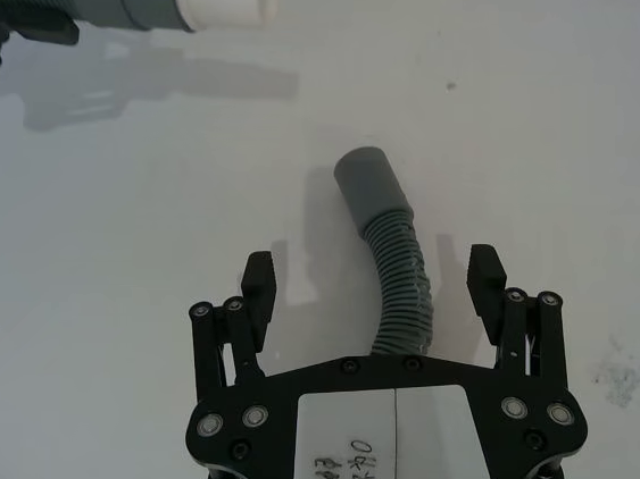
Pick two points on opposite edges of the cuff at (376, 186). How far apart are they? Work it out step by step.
Physical span ≈ 2.4 cm
Opposite edges: (345, 200), (396, 178)
Apparent span = √((396 - 345)² + (200 - 178)²) = 56 px
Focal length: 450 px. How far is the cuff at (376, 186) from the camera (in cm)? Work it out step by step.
Depth = focal length · physical span / apparent span = 450 · 2.4 / 56 = 19.3 cm
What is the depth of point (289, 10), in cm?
27.5
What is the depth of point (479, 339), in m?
0.182
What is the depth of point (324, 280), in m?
0.197
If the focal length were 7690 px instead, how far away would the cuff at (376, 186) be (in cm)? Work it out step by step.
Depth = focal length · physical span / apparent span = 7690 · 2.4 / 56 = 329.6 cm
